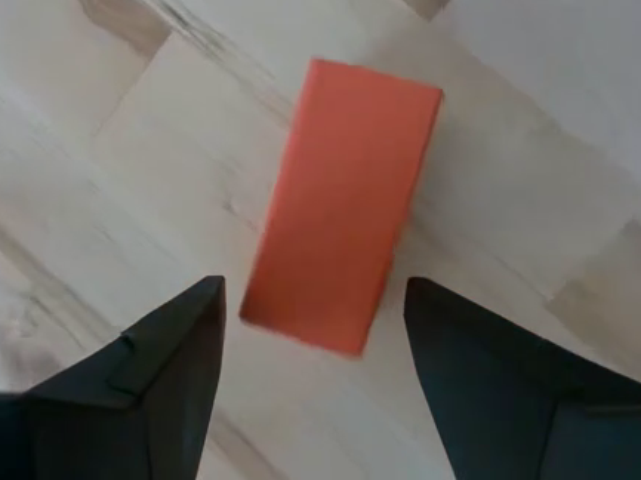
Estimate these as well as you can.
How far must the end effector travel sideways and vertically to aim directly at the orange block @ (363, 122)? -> 0.007 m right and 0.040 m up.
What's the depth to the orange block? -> 0.098 m from the camera.
